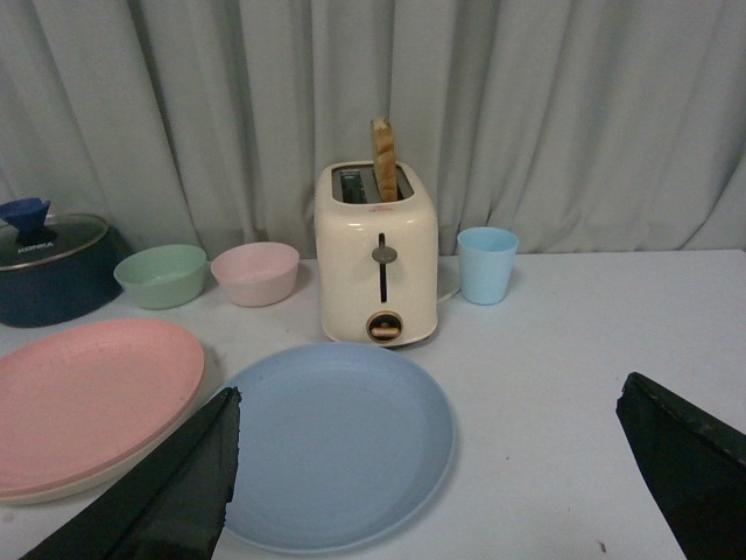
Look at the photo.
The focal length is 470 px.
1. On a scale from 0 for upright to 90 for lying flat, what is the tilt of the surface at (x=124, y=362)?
89 deg.
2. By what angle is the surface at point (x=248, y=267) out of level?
59 deg.
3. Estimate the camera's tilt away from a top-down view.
60 deg.
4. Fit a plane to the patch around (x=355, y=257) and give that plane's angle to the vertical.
5 deg.
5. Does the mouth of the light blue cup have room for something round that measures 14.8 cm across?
Nope.
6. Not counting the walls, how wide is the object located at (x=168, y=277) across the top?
11.0 cm.
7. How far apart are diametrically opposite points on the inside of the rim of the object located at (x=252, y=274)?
10.8 cm.
